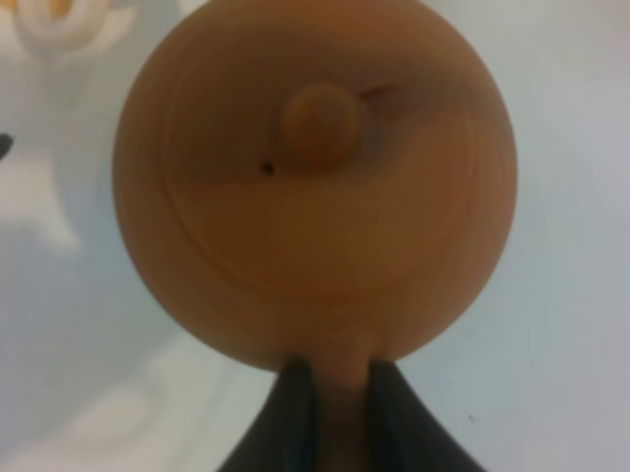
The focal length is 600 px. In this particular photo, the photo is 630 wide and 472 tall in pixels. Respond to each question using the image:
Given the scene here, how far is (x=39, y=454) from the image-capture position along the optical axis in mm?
223

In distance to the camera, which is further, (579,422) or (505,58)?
(579,422)

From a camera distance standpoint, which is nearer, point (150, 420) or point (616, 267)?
point (150, 420)

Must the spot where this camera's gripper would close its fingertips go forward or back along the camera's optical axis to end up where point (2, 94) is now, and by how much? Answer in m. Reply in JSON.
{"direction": "forward", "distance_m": 0.053}

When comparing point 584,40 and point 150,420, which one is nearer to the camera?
point 150,420

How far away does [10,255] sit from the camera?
0.623 ft

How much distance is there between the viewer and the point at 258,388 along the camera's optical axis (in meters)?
0.347

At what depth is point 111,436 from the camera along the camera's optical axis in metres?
0.253

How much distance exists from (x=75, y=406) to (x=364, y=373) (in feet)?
0.533

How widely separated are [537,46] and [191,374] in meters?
0.237

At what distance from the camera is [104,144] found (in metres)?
0.208

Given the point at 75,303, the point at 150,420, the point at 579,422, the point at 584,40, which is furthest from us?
the point at 579,422

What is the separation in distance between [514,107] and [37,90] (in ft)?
0.728

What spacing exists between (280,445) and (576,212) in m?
0.288

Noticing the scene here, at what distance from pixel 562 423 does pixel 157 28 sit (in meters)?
0.314

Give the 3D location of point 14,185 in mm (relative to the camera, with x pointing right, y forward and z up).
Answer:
(-92, 184, 16)

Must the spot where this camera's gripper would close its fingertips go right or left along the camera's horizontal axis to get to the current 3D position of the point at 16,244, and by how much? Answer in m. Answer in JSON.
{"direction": "left", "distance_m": 0.097}

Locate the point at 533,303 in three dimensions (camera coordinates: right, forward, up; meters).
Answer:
(0.120, 0.338, -0.037)

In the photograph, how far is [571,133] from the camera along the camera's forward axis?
1.045 feet

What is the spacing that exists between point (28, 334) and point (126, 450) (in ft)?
0.282

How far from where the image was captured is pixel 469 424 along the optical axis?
1.133 ft

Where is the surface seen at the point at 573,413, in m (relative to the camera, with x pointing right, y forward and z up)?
(0.154, 0.364, -0.106)

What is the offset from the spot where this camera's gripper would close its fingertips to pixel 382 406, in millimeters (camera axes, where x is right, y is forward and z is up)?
(8, -24, 3)

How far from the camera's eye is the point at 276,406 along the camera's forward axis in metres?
0.097

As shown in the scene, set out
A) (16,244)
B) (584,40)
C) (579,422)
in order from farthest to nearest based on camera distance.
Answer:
(579,422) > (584,40) > (16,244)

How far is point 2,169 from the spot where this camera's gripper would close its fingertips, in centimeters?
12.4

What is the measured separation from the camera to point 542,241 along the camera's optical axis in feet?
1.077
